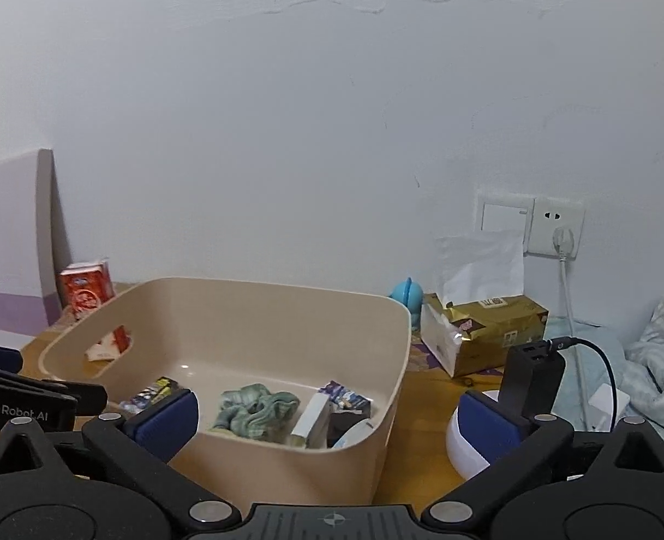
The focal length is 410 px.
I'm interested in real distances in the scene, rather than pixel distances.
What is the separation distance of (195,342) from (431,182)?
15.34 inches

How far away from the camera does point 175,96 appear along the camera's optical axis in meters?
0.588

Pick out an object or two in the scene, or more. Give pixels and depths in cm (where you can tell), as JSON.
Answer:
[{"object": "blue toy", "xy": [405, 294]}, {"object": "gold tissue pack", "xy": [484, 332], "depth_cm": 42.3}]

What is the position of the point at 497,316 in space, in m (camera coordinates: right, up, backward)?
(0.190, -0.051, -0.439)

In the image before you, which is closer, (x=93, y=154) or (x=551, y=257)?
(x=551, y=257)

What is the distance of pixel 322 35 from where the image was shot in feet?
1.708

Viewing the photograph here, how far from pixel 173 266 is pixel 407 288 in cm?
42.9

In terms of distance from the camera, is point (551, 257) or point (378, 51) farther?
point (551, 257)

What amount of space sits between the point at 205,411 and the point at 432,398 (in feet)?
0.792

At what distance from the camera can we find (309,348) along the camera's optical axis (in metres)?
0.413

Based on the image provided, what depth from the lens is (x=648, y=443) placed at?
0.066m

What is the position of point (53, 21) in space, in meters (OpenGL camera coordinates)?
(-0.552, 0.509, -0.556)

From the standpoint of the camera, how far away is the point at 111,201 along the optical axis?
0.679 m

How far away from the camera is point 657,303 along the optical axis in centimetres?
55.4

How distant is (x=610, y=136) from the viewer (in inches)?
19.21

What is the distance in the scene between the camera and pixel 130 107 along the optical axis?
1.988ft

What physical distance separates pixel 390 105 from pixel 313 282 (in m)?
0.304

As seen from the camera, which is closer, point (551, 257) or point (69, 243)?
point (551, 257)
